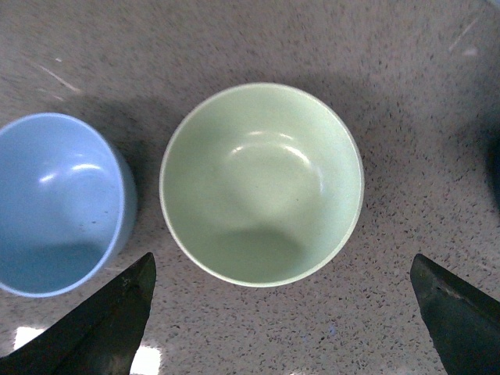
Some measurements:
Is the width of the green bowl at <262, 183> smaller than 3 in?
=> Nope.
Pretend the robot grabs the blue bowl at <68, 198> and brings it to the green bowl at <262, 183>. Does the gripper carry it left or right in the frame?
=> right
